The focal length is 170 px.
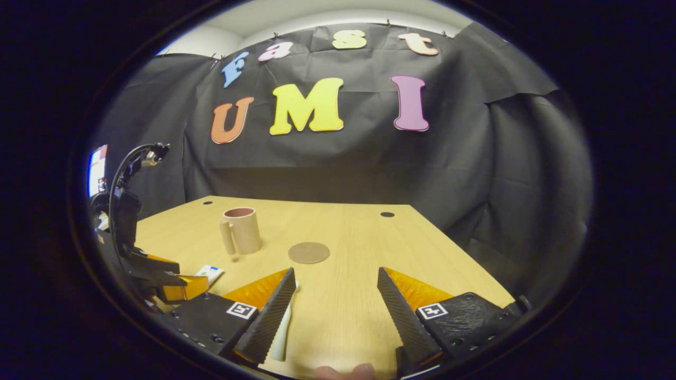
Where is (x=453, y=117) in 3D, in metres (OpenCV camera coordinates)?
(0.521, -0.401, 0.568)

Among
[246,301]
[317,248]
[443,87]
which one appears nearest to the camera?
[246,301]

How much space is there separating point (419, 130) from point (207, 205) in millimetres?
1069

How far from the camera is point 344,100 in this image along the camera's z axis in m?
0.679

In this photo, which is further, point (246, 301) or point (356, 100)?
point (356, 100)

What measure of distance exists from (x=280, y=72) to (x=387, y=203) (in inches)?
40.74

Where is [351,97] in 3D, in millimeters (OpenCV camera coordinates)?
(56, -515, 670)

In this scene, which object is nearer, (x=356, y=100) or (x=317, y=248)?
(x=317, y=248)

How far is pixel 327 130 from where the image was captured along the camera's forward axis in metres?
0.722

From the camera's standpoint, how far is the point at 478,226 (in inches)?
23.84

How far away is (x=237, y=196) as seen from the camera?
824mm

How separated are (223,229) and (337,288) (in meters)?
0.244

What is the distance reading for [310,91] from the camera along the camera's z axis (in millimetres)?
704

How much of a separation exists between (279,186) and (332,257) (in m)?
0.563

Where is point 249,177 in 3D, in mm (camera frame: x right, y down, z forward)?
(-470, -100, 793)

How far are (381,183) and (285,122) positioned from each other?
1.906 ft

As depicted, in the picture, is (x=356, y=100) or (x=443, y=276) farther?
(x=356, y=100)

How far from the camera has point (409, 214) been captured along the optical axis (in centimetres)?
61.8

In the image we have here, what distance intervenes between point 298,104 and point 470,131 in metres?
0.847

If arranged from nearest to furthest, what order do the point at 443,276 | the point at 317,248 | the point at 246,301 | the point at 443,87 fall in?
1. the point at 246,301
2. the point at 443,276
3. the point at 317,248
4. the point at 443,87

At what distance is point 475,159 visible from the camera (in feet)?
1.859

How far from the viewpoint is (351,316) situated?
0.179m

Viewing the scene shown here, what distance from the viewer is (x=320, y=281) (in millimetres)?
263
